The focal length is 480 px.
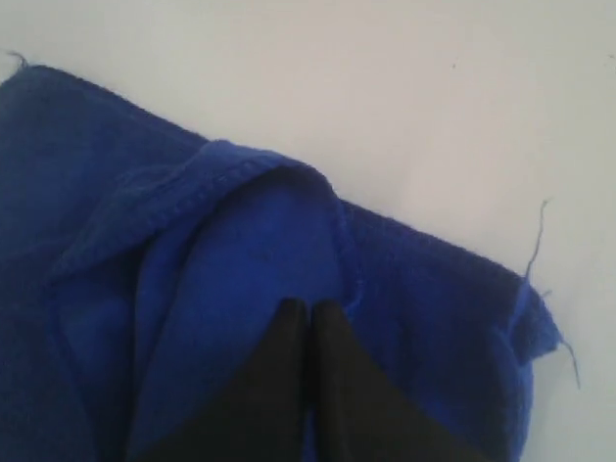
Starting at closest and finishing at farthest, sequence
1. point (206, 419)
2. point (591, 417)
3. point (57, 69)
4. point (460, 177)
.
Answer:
point (206, 419) → point (591, 417) → point (460, 177) → point (57, 69)

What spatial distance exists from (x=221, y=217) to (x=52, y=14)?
187mm

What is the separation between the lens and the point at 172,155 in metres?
0.21

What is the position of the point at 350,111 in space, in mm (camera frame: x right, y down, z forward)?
(18, -52, 208)

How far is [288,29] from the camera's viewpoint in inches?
9.01

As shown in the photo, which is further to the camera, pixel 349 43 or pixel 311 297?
pixel 349 43

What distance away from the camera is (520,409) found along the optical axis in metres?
0.15

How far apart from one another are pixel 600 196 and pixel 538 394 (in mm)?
75

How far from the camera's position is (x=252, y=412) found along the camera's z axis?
7.2 centimetres

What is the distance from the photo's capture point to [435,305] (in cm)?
16.9

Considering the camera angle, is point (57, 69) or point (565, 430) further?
point (57, 69)

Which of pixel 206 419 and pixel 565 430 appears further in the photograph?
pixel 565 430

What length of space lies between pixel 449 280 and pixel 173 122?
140mm

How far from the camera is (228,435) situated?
2.58 inches

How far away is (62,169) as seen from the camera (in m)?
0.22

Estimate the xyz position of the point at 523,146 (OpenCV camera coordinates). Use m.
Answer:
(0.084, -0.033, 0.188)

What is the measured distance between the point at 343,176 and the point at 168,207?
0.07 m

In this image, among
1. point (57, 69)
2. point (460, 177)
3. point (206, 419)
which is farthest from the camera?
point (57, 69)

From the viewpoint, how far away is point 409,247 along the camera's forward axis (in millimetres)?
178

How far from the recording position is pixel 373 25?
0.725 feet

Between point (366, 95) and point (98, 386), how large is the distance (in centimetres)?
15.3

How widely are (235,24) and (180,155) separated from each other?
7.6 cm

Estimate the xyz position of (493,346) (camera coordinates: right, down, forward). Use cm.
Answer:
(5.8, 3.6, 15.4)
